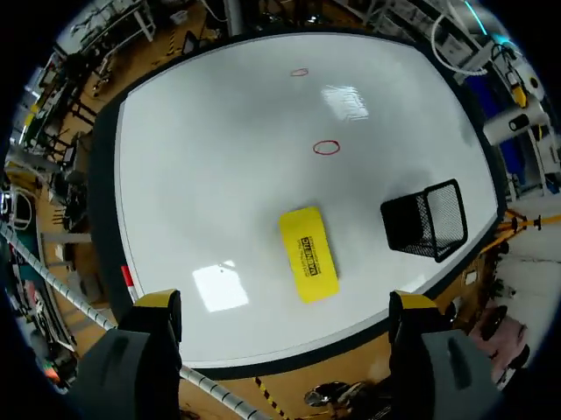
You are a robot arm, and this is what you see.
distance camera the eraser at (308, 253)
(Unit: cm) It's about 20.4 cm away.
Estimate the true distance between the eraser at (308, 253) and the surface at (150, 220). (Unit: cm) Looks like 23.2 cm.
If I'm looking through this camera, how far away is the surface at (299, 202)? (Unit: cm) Close to 23.6 cm.
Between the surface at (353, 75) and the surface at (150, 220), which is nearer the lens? It's the surface at (150, 220).
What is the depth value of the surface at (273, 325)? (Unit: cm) Looks like 22.0 cm.
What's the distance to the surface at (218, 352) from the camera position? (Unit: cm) That's 21.1 cm.
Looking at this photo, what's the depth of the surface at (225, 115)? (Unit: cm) 24.3 cm, roughly.
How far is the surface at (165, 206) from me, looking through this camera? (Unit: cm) 22.7 cm.
